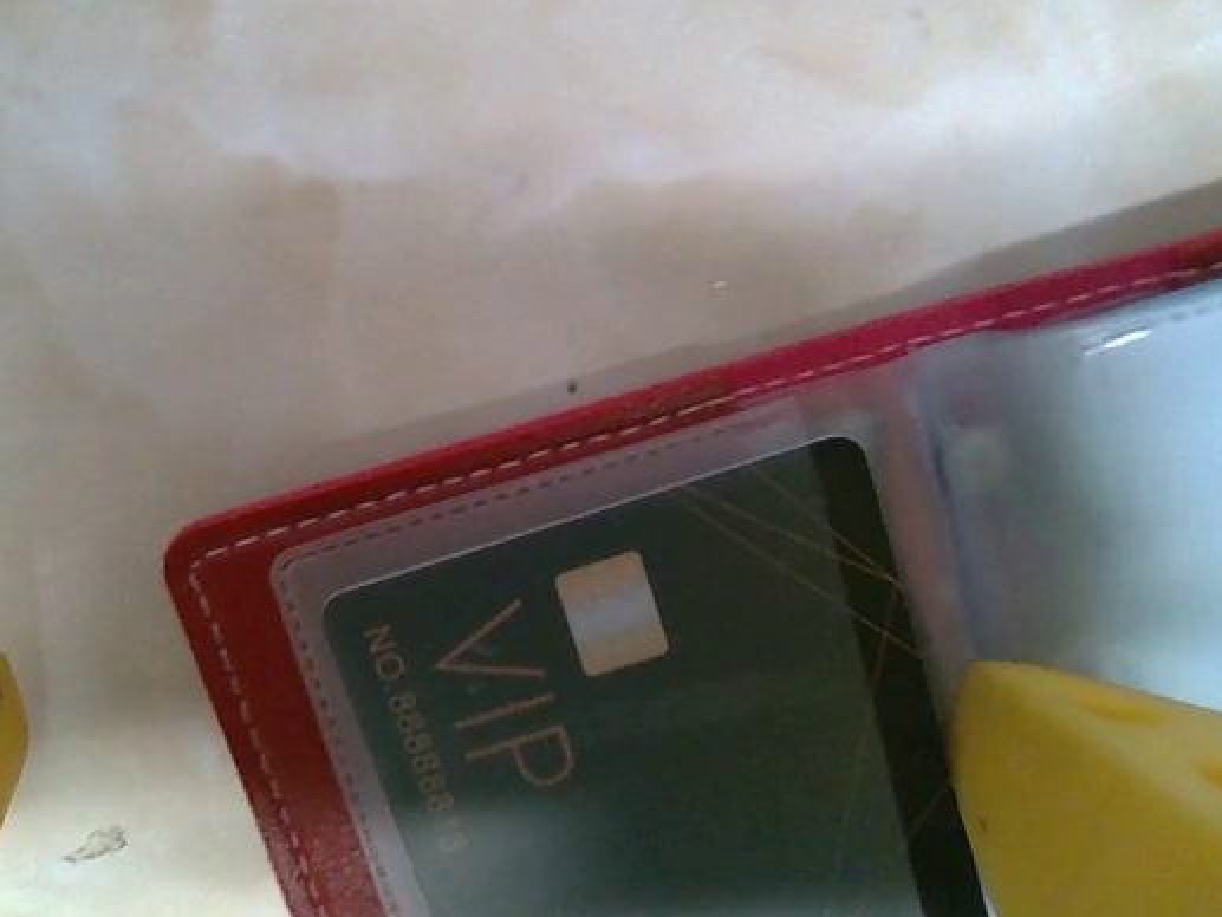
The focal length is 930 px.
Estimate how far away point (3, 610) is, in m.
0.10
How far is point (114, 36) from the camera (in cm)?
8.7
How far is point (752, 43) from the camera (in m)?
0.09
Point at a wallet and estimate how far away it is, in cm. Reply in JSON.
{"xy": [620, 658], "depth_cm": 9.0}
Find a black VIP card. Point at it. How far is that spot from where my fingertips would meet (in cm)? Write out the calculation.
Where the fingertips would meet: at (484, 704), depth ≈ 9.4 cm
Black VIP card: at (646, 710), depth ≈ 9.0 cm
Ahead = object depth - fingertip depth = 9.0 - 9.4 = -0.4 cm
Right of the fingertips ≈ 1.6 cm
Down from the fingertips ≈ -0.1 cm
Straight-line distance = sqrt(ahead^2 + right^2 + down^2) = sqrt((-0.4)^2 + 1.6^2 + (-0.1)^2) = 1.7 cm
